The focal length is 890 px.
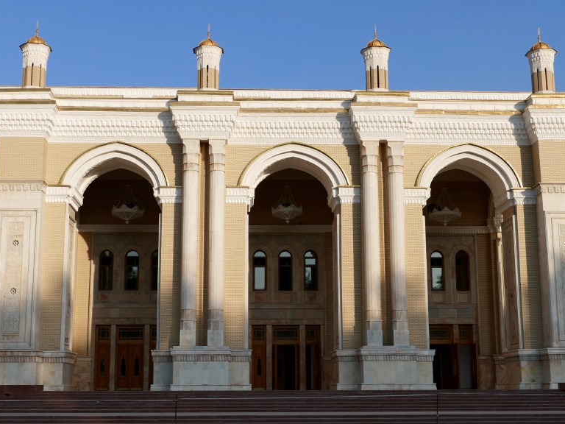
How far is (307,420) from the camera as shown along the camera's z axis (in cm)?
1916

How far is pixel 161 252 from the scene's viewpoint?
2692 centimetres

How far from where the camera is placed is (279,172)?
3225 centimetres

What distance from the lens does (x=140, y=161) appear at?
27.7 m

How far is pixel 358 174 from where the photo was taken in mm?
27809

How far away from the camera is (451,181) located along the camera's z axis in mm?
33126

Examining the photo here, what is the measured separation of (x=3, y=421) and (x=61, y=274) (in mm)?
8031

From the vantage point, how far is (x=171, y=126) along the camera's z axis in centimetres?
2762

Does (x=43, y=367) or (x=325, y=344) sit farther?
(x=325, y=344)

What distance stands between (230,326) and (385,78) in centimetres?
919

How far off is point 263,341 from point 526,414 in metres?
14.0

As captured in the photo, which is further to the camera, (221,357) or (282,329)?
(282,329)

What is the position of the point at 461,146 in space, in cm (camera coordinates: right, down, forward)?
(569, -207, 2820)

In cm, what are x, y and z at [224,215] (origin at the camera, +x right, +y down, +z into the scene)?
(-178, 10, 2694)

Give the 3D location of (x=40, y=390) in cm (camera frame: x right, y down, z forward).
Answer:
(-626, 461, 2289)

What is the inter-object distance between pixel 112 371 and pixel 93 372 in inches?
26.4

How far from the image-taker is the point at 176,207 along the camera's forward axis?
89.2 feet

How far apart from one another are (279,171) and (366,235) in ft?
19.9

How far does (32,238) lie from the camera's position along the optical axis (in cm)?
2618

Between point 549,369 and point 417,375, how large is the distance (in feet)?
12.7

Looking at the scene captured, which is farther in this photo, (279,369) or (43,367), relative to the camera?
(279,369)
